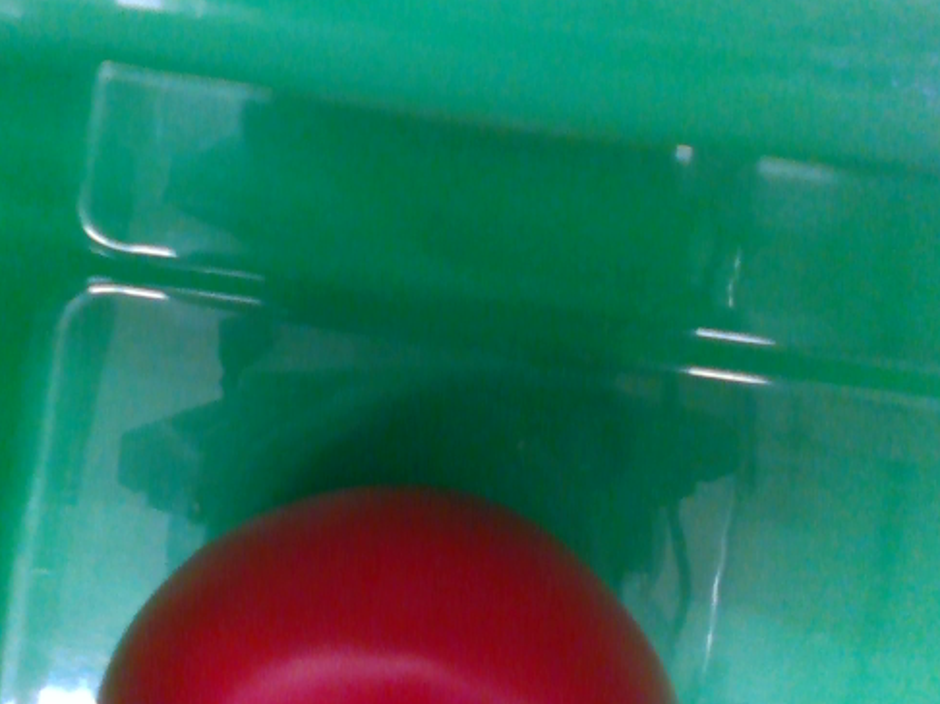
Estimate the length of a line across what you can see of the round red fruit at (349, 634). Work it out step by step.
Real size ≈ 6.1 cm
Endpoints: (128, 634), (641, 634)
Size in pixels = 641 - 128 = 513 px
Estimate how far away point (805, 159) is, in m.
0.179
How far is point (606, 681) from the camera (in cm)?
12.8
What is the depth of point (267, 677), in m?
0.123
